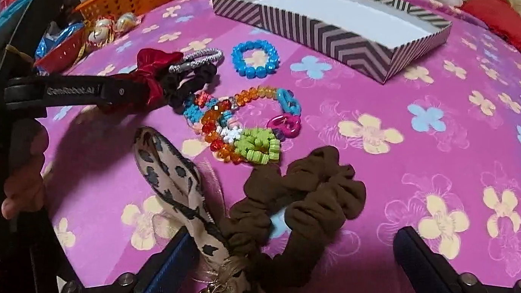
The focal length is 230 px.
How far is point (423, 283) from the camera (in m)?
0.073
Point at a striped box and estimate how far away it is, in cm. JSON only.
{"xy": [374, 60], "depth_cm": 18.3}
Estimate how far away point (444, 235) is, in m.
0.111
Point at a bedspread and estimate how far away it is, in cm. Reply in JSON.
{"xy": [473, 148], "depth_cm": 14.9}
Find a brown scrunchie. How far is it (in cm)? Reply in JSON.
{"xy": [319, 191], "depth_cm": 11.1}
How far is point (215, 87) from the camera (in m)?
0.193
